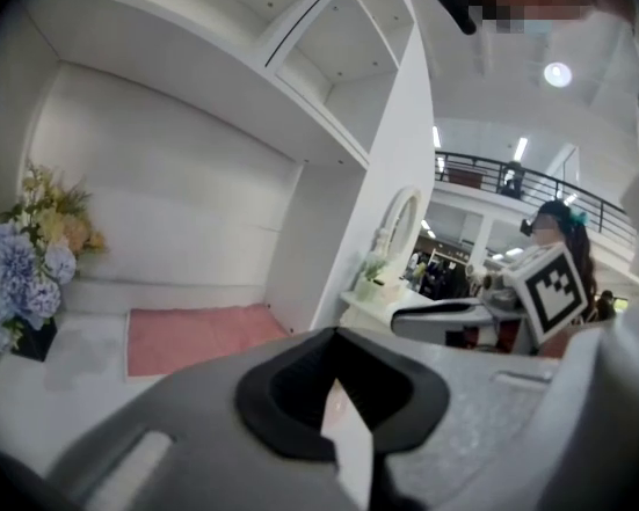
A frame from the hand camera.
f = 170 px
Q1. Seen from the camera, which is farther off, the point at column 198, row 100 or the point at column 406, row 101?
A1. point at column 406, row 101

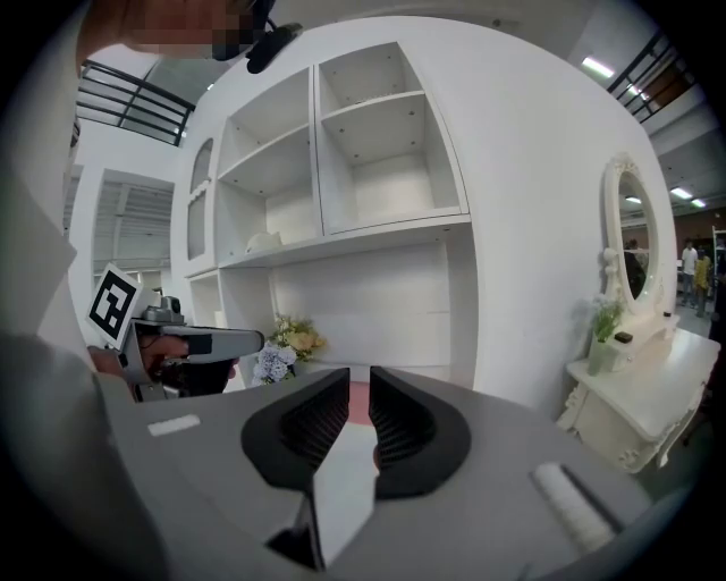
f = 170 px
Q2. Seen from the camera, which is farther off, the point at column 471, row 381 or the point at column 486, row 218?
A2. point at column 486, row 218

